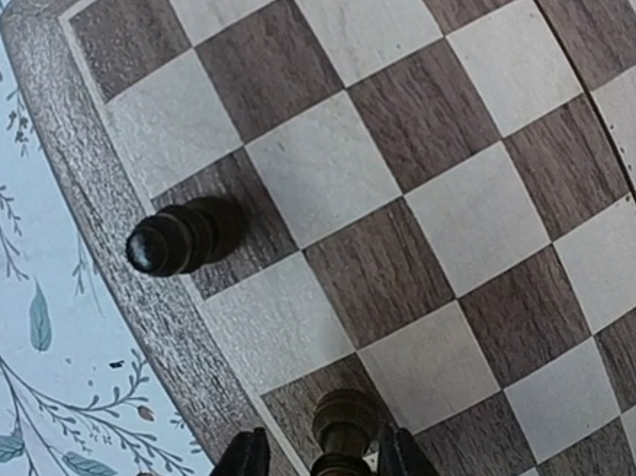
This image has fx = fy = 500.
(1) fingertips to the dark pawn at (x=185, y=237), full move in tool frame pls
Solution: left by 0.026m, up by 0.040m, forward by 0.019m
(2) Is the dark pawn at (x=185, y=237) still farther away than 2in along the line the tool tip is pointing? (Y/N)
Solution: N
